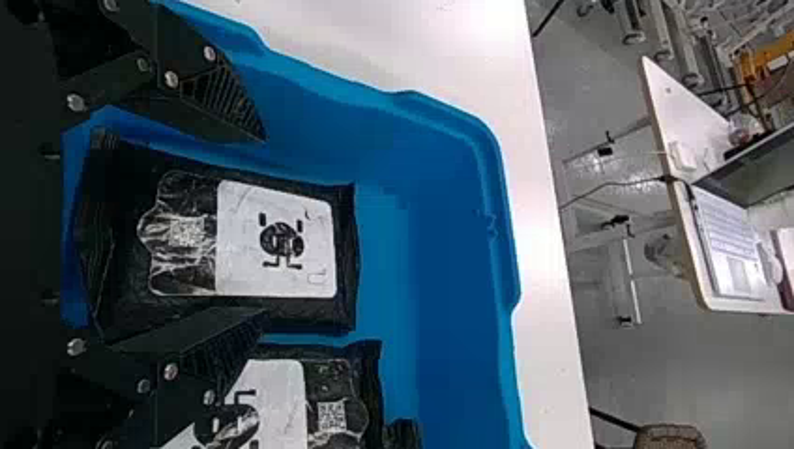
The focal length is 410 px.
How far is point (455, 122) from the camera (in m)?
0.256
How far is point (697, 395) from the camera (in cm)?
227.0
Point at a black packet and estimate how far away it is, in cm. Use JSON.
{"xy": [145, 186], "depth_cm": 18.0}
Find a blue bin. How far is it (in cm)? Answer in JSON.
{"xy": [386, 141], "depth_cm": 25.1}
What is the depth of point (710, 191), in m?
0.927
